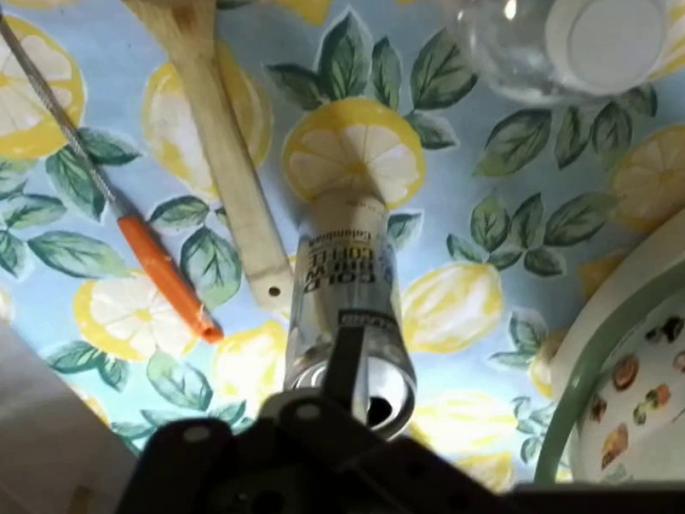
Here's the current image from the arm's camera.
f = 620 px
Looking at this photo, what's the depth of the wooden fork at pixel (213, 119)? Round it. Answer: About 35 centimeters
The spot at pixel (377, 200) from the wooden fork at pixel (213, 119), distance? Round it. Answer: About 10 centimeters
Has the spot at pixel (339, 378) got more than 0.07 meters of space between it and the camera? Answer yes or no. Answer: Yes
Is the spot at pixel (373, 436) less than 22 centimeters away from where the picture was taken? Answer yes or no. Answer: Yes
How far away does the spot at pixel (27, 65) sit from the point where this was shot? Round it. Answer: About 34 centimeters
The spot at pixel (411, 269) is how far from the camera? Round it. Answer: About 41 centimeters
